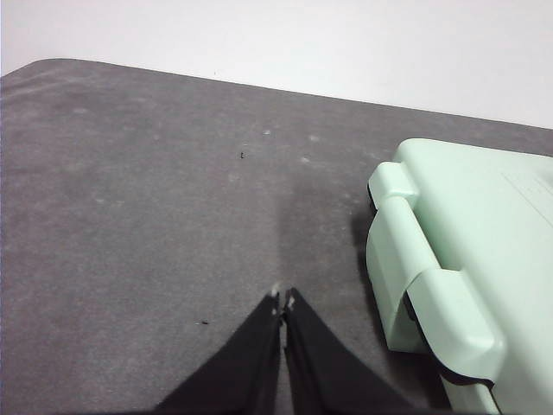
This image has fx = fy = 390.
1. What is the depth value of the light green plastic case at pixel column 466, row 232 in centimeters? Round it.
22
